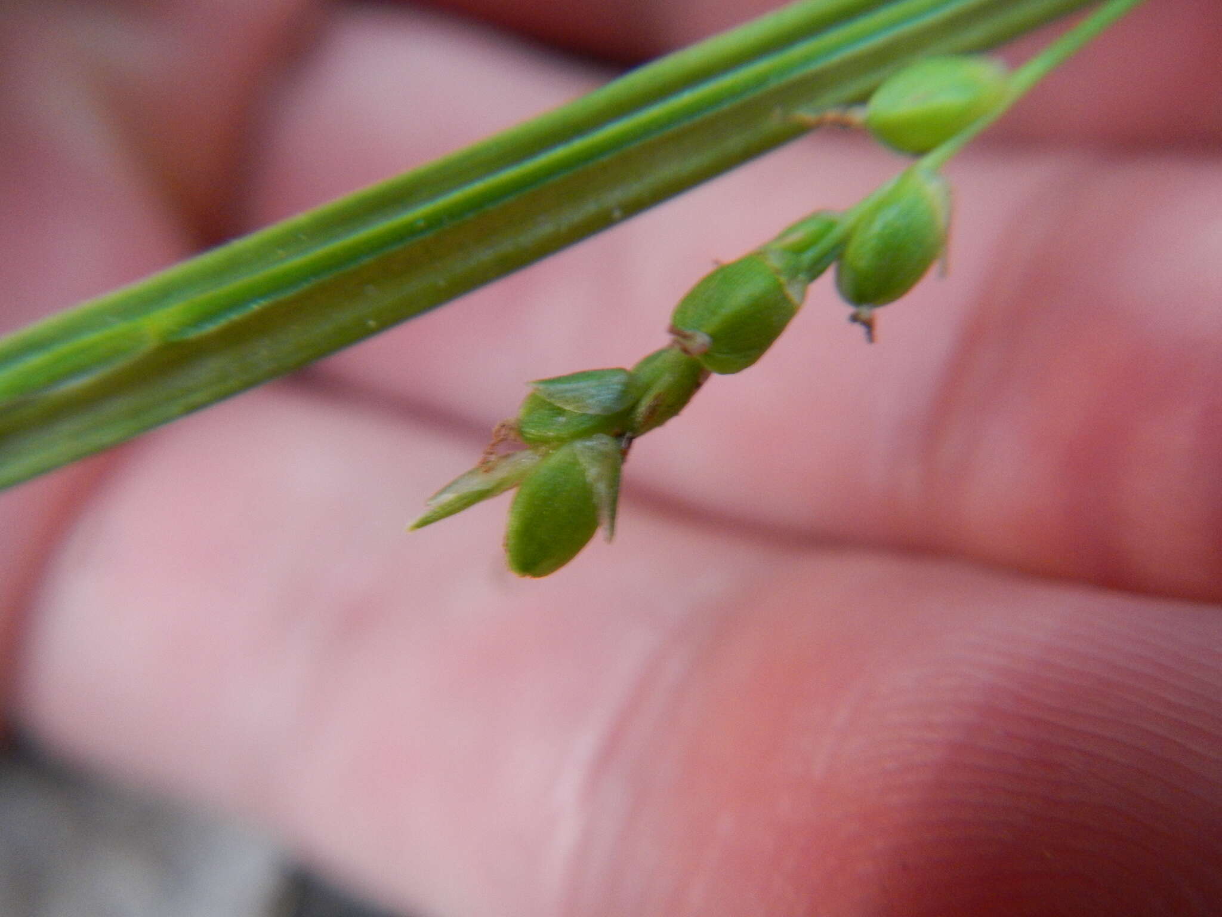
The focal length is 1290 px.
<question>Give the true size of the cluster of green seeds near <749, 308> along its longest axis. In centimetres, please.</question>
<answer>1.8</answer>
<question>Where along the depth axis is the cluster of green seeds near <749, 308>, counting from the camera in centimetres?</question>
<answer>2.6</answer>
